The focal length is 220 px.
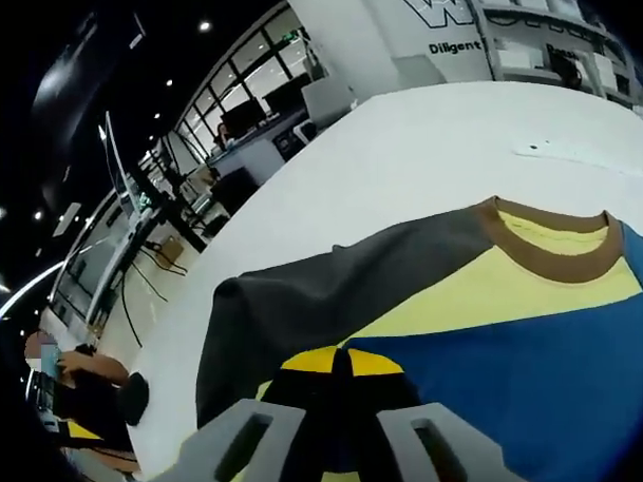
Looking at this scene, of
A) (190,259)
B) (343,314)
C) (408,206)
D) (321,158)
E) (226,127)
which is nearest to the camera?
(343,314)

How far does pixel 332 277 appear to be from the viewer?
164mm

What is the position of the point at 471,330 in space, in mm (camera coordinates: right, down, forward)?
(80, 48, 93)

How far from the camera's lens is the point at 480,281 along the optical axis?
0.358 feet

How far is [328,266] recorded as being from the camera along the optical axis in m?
0.176

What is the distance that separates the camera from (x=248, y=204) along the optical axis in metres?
0.423

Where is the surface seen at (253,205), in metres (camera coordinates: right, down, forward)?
(-0.128, -0.068, 0.405)

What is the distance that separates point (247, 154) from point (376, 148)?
192.9 centimetres

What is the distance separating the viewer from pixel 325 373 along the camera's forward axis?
78 mm

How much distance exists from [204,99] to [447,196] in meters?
5.468

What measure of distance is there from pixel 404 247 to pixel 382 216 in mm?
53

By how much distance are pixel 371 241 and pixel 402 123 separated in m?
0.325

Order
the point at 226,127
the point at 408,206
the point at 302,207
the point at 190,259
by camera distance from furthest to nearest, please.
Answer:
the point at 190,259 > the point at 226,127 > the point at 302,207 > the point at 408,206

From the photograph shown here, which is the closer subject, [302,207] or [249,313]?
[249,313]

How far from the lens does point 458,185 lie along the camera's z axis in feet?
0.598

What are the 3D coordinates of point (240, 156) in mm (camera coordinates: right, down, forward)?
(-824, -847, 2022)

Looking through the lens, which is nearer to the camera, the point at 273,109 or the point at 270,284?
the point at 270,284

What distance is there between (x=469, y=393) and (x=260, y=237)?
0.922 ft

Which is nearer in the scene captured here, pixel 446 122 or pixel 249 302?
pixel 249 302

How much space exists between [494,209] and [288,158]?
1.920 m

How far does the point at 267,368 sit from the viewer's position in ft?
0.434

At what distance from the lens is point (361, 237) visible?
195mm

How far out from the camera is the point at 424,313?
0.381 feet
